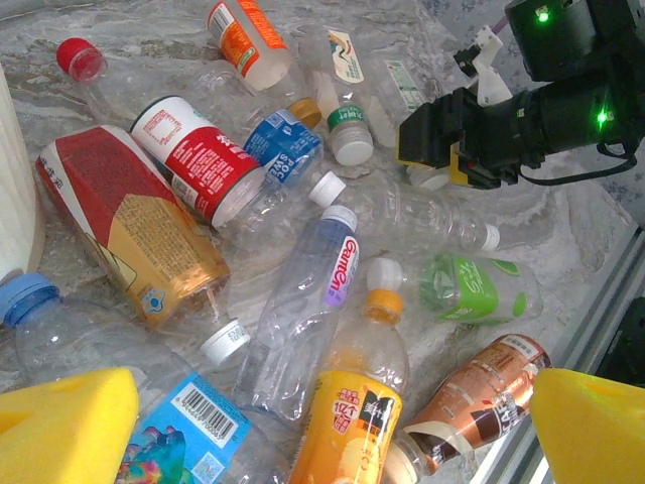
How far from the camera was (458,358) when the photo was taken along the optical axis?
367 millimetres

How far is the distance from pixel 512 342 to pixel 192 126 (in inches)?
12.19

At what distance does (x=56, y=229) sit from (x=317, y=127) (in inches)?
10.14

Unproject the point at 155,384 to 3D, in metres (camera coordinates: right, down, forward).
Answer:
(-0.093, 0.077, 0.214)

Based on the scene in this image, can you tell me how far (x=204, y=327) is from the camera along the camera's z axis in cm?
26.2

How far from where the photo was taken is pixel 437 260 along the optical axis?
34.8 cm

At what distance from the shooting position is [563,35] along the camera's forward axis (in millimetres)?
262

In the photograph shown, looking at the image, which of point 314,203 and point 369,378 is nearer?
point 369,378

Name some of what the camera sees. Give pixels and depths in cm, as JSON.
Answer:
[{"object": "small white bracket", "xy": [488, 63], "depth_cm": 36.8}]

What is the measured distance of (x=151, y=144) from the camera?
298 millimetres

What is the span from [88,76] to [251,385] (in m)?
0.293

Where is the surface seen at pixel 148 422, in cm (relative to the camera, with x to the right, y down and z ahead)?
(-9.1, 9.2, 20.0)

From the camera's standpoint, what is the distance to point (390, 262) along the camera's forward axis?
13.27 inches

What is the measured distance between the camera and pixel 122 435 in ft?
0.290

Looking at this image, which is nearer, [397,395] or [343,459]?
[343,459]

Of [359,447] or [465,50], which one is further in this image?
[465,50]

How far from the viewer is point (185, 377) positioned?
0.227 metres

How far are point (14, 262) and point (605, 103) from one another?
1.293 feet
